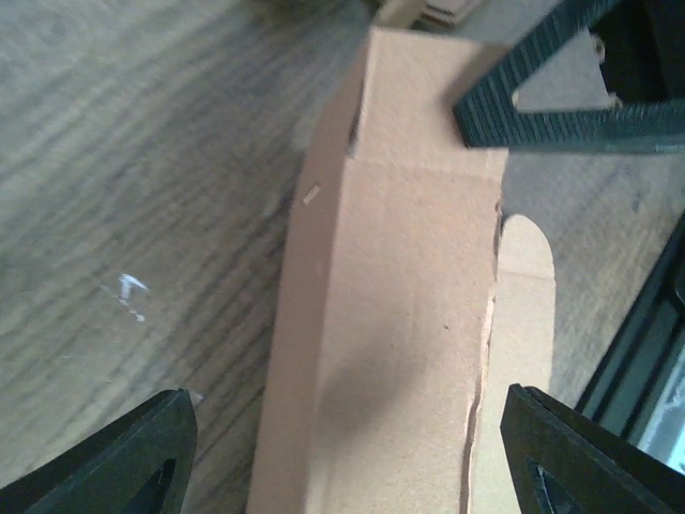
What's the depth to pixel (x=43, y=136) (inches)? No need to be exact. 8 in
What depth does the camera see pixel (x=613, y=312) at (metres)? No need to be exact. 0.31 m
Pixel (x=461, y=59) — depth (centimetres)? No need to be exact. 12 cm
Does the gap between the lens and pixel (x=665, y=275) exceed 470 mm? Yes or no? no
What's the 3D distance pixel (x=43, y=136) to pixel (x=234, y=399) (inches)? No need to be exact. 6 in
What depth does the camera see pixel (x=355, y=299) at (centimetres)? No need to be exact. 12 cm
